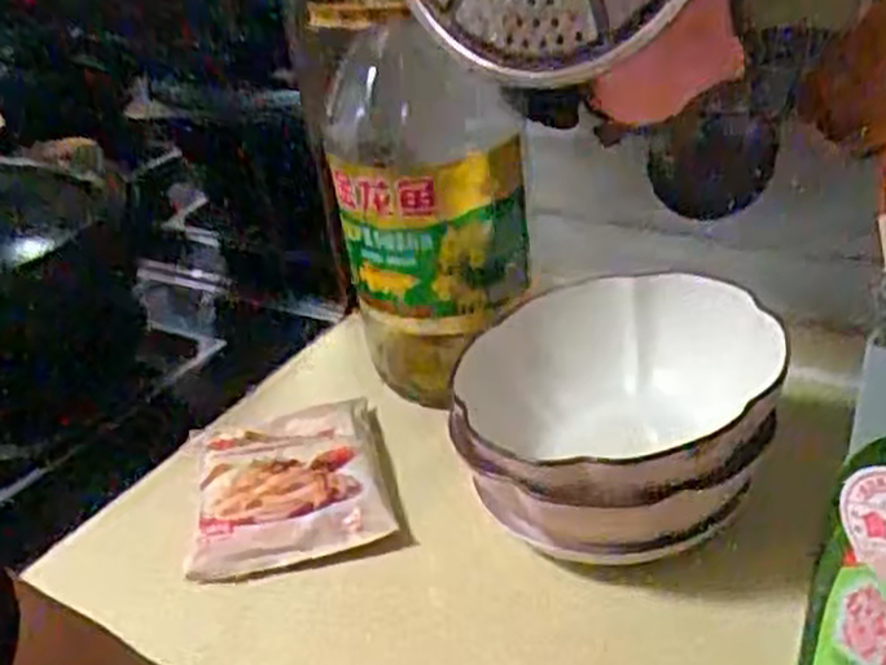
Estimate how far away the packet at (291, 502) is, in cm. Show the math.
Edge pixels: (185, 561), (399, 510)
True span ≈ 16.9 cm
Apparent span = √((399 - 185)² + (561 - 510)²) = 220 px
Focal length ≈ 960 px
Depth = focal length × true span / apparent span = 960 × 16.9 / 220 = 73.7 cm
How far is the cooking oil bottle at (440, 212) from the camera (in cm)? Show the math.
Edge pixels: (366, 28), (442, 408)
True span ≈ 31.0 cm
Apparent span = √((442 - 366)² + (408 - 28)²) = 388 px
Depth = focal length × true span / apparent span = 960 × 31.0 / 388 = 76.7 cm
